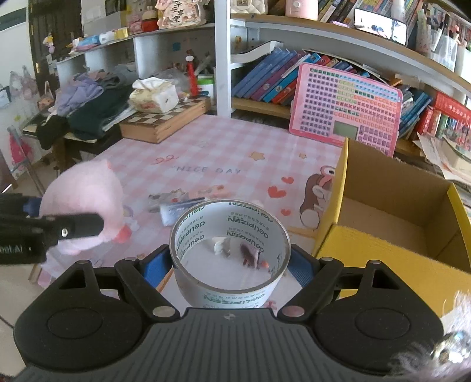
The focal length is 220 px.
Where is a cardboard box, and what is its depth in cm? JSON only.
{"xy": [390, 211], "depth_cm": 33.1}
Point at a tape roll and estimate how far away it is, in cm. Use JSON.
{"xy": [229, 218], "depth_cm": 16.6}
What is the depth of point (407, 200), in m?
0.298
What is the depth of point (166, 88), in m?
0.546
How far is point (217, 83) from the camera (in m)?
0.602
